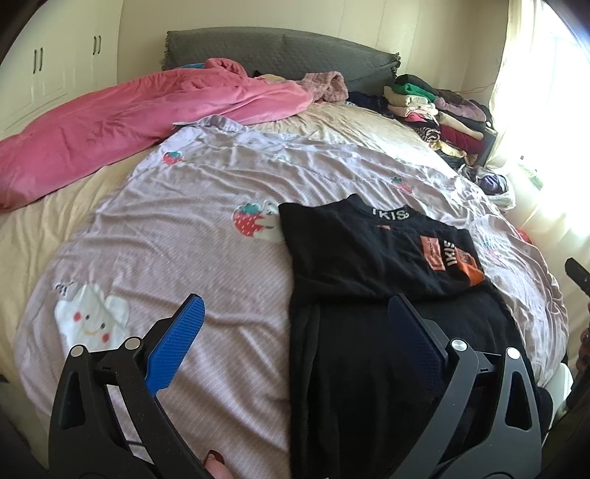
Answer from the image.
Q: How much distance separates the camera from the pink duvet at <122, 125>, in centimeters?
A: Its depth is about 49.4 centimeters.
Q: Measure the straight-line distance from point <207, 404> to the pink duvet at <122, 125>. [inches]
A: roughly 29.7 inches
